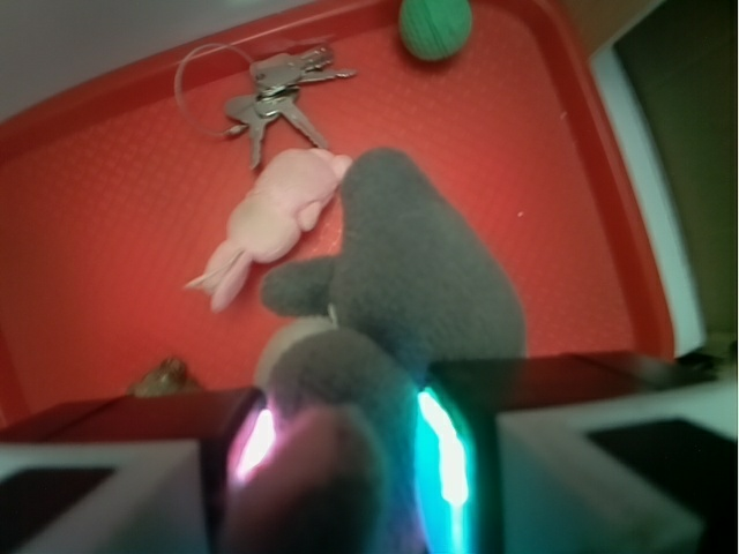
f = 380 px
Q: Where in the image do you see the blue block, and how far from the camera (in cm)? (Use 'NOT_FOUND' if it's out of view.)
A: NOT_FOUND
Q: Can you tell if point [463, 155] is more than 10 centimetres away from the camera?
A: Yes
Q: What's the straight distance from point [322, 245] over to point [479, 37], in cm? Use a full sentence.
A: Point [322, 245] and point [479, 37] sit about 17.3 centimetres from each other.
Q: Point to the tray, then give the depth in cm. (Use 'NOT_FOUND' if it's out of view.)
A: [92, 230], 23.7 centimetres
